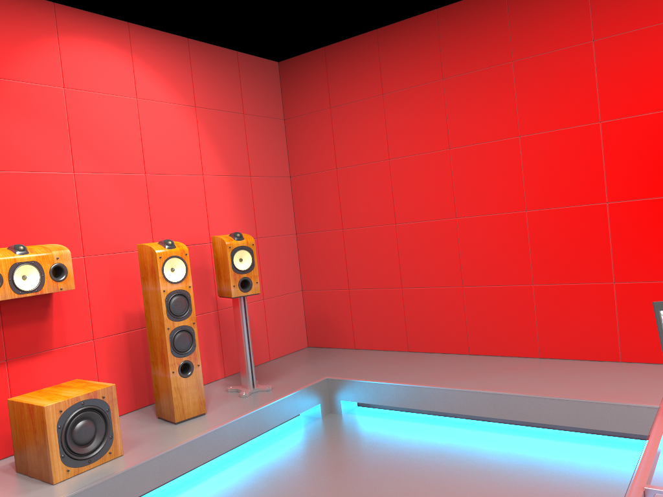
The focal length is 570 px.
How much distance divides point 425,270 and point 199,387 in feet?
6.17

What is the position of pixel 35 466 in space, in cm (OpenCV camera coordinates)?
(-137, 101, 265)

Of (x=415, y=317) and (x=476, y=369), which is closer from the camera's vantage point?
(x=476, y=369)

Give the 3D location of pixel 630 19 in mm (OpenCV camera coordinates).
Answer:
(1771, -1354, 3396)

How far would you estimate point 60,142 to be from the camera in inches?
131

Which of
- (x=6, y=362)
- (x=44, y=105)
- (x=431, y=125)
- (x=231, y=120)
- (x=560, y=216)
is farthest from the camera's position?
(x=231, y=120)

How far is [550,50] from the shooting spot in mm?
3671

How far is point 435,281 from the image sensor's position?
429 cm

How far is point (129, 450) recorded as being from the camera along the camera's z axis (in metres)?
2.92

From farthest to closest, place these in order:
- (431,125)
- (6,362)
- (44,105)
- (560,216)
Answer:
(431,125) > (560,216) > (44,105) > (6,362)

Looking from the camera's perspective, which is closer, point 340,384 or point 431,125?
point 340,384

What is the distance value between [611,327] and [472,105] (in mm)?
1725

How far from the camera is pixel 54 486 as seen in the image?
2559 millimetres

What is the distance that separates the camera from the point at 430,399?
11.5ft

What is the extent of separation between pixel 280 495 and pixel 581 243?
2.38 metres

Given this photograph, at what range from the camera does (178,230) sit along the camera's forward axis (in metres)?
3.99

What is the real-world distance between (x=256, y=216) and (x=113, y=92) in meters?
1.46

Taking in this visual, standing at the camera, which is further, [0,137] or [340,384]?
[340,384]

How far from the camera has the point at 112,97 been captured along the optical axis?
11.9 ft

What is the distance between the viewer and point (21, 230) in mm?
3127

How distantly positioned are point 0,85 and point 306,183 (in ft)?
7.96

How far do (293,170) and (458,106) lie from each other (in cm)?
156

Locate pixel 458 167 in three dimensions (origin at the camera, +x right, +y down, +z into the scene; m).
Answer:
(0.91, -0.58, 4.10)
